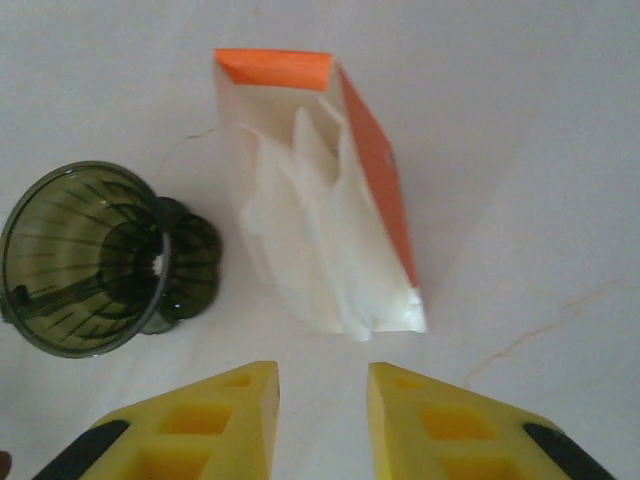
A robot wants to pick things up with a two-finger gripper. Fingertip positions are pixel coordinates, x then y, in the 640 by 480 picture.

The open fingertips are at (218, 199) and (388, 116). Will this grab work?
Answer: Yes

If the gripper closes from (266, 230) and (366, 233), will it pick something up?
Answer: No

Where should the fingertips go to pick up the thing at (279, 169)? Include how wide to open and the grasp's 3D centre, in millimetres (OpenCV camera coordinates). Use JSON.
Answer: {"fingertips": [[228, 247], [400, 193]], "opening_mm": 85, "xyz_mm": [-3, -9, 183]}

